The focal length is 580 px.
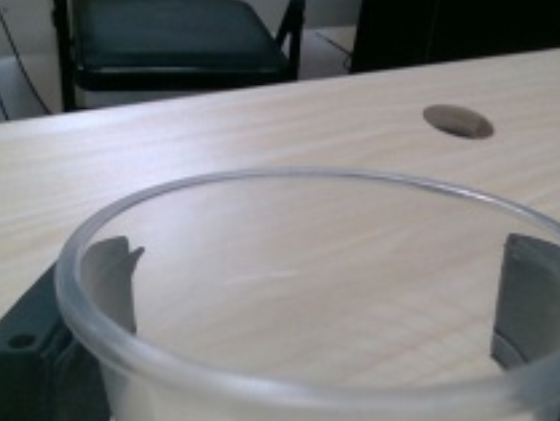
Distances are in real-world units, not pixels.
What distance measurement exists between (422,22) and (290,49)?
1.595 feet

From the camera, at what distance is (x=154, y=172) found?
30.2cm

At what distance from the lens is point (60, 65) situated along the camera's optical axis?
991mm

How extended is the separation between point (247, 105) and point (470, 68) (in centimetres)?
21.9

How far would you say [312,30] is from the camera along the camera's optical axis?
5.915ft

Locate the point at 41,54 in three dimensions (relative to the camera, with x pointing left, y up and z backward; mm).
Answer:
(542, 352, -1316)

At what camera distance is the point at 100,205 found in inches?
10.76

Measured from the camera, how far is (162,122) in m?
0.347

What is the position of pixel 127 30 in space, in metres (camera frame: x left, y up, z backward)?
(0.279, 0.326, -1.066)

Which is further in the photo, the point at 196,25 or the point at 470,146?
the point at 196,25

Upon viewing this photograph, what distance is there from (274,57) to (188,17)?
210mm

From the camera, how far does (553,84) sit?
0.490m

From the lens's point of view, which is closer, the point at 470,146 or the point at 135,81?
the point at 470,146

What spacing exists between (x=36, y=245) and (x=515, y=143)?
304mm

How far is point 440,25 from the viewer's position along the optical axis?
1456 millimetres

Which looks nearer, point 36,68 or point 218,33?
point 218,33

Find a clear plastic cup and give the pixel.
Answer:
[336, 360]

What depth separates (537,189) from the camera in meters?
0.345
